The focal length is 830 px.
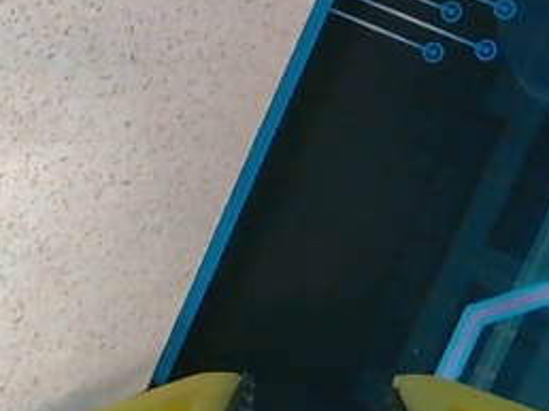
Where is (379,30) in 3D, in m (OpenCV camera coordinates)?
(0.090, -0.149, 0.694)

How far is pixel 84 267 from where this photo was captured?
498 millimetres

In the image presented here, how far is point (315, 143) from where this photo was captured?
2.352ft

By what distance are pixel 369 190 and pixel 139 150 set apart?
0.266m

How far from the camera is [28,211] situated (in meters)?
0.415

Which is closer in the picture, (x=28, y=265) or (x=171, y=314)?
(x=28, y=265)

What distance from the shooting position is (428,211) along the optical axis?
2.258ft

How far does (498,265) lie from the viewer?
0.671 m

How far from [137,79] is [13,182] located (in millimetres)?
94

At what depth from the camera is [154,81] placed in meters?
0.468

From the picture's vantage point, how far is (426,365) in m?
0.693

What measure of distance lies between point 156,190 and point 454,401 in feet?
1.526

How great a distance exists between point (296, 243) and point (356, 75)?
0.504 feet

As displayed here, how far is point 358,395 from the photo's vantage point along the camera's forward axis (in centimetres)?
71.3

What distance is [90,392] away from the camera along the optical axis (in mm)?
594

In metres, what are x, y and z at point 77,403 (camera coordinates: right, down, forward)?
(-0.133, 0.132, 0.584)

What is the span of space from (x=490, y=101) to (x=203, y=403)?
621 mm

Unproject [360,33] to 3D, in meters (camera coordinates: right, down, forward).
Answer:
(0.074, -0.148, 0.699)

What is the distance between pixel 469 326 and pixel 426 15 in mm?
258
